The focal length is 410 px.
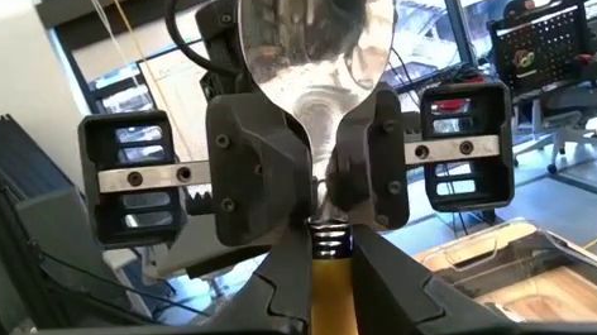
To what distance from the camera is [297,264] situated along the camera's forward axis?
0.256 feet

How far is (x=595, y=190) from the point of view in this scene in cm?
255.4

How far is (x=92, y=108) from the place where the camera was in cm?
337.4

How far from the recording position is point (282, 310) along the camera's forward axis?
6.1cm

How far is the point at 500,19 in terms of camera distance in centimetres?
201.8

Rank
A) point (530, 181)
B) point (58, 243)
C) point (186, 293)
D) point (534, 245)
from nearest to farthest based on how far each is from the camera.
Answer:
point (534, 245)
point (58, 243)
point (186, 293)
point (530, 181)

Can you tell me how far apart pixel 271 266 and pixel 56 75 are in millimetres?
3649

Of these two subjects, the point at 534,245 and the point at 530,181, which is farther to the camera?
the point at 530,181

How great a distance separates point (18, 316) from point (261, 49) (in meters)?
2.100

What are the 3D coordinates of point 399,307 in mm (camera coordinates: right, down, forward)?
(16, 22, 64)

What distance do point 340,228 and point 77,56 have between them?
3.768 metres

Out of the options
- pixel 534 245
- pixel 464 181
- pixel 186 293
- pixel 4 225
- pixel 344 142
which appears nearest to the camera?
pixel 344 142

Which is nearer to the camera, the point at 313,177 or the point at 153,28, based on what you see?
the point at 313,177

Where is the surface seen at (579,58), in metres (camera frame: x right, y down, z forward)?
(1.420, -0.549, 2.044)

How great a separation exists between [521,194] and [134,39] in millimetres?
3107

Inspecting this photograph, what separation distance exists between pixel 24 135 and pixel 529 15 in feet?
10.886

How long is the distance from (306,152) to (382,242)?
0.129 ft

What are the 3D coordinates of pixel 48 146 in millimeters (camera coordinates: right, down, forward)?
(-1895, -163, 3096)

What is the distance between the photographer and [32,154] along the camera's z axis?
288.9 cm

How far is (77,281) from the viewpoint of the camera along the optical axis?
0.597 m

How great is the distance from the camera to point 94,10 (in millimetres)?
3195

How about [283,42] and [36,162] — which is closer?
[283,42]

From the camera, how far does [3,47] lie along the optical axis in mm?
2994
